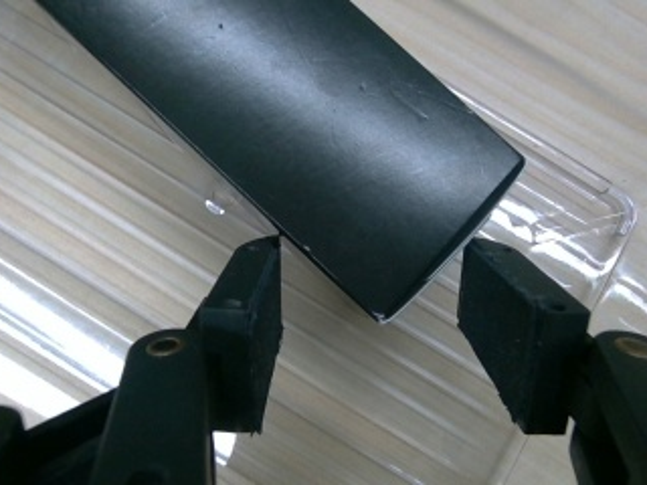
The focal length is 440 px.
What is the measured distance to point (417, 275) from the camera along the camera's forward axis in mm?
113

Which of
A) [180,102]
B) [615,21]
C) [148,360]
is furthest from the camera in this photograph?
[615,21]

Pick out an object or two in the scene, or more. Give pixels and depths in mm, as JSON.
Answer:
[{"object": "box", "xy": [290, 112], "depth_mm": 118}]

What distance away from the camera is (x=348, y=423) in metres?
0.144

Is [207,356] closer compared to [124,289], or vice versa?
[207,356]

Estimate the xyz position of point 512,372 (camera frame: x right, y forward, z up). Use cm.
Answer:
(3.4, 7.9, -2.4)

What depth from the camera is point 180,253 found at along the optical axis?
0.488 ft

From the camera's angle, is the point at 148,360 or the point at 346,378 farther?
the point at 346,378

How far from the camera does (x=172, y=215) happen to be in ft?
0.492

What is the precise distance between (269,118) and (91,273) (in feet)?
0.267

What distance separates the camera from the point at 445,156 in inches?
4.57

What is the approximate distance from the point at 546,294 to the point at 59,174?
152 millimetres

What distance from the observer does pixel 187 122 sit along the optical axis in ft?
0.391

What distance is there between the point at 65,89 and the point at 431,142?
127 millimetres

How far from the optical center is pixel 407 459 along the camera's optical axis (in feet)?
0.472

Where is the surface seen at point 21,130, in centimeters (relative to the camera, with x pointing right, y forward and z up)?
(-10.3, 15.1, 3.8)

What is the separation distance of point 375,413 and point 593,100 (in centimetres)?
13.9

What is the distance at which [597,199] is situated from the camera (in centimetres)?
15.6
